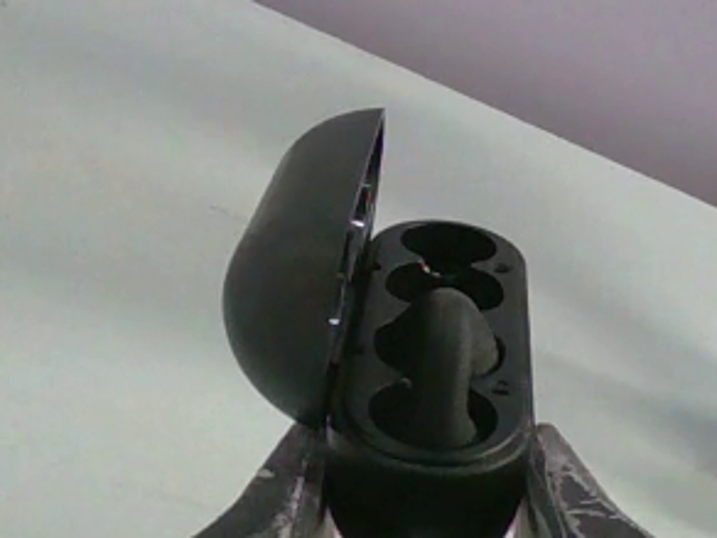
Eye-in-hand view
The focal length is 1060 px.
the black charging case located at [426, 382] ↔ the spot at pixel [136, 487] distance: 38.5 centimeters
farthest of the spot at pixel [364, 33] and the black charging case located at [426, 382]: the spot at pixel [364, 33]
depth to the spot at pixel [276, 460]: 13.0 centimeters
